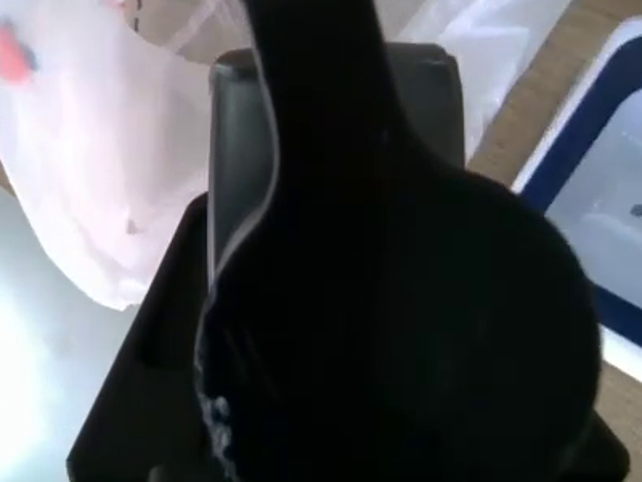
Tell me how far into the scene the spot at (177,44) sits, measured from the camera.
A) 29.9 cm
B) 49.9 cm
A
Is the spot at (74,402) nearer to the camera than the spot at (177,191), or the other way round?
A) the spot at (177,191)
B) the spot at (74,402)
A
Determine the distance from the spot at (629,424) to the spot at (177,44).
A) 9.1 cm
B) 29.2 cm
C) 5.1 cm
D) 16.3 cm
B
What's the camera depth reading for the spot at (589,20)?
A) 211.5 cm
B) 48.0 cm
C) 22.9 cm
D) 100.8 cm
C
